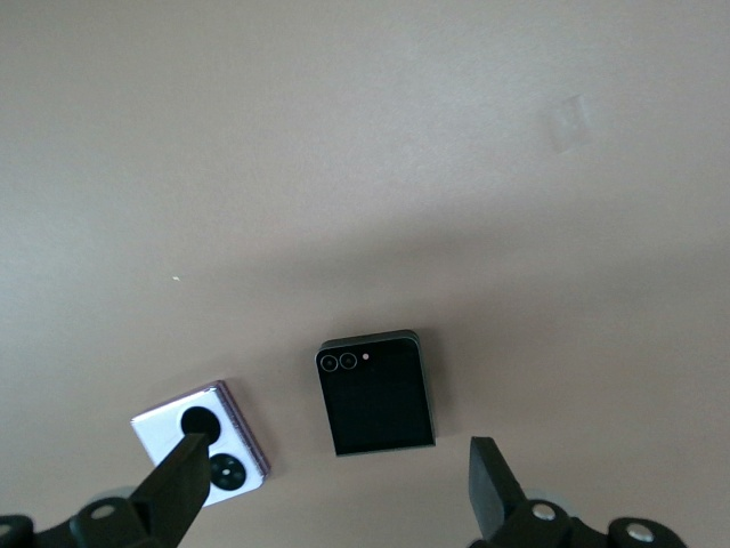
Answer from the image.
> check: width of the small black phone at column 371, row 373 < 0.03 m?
no
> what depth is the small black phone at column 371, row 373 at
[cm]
30 cm
